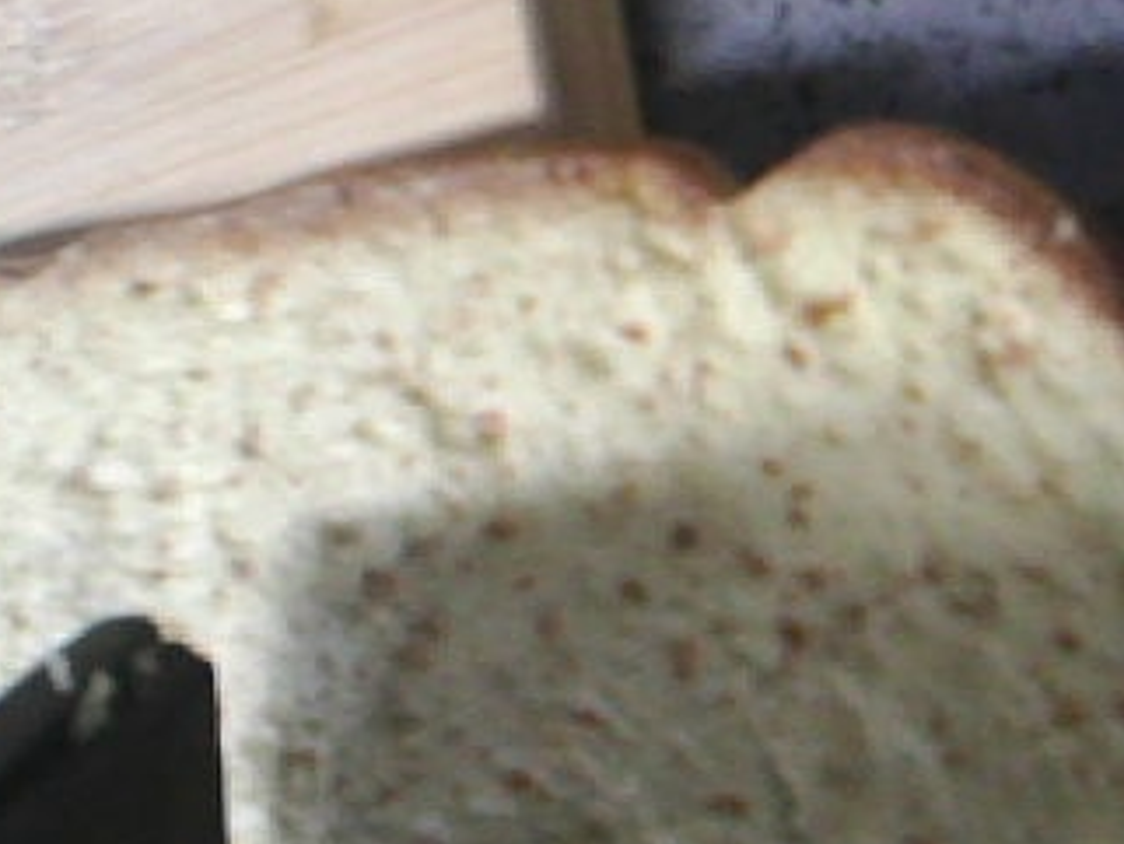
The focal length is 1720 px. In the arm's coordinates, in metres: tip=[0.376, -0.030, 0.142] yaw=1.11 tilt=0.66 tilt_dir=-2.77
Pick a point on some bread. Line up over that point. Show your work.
Bread: at (670, 653)
Going straight down, the gripper lands at: (768, 730)
Error right in the picture ~ -0.007 m
Error up in the picture ~ 0.005 m
Picture right, in the arm's axes = (cos(yaw), sin(yaw)) = (cos(1.11), sin(1.11)) = (0.445, 0.896)
Picture up, in the arm's axes = (-sin(yaw), cos(yaw)) = (-0.896, 0.445)
Move = error right * picture right + error up * picture up = -0.007 * (0.445, 0.896) + 0.005 * (-0.896, 0.445) = (-0.008, -0.004) m
Goal = tip + move = (0.376, -0.030) + (-0.008, -0.004) = (0.368, -0.034) m
Distance to move = sqrt((-0.008)**2 + (-0.004)**2) = 0.009 m
Lined up before moving (within 0.02 m)? 0.009 < 0.02, so yes
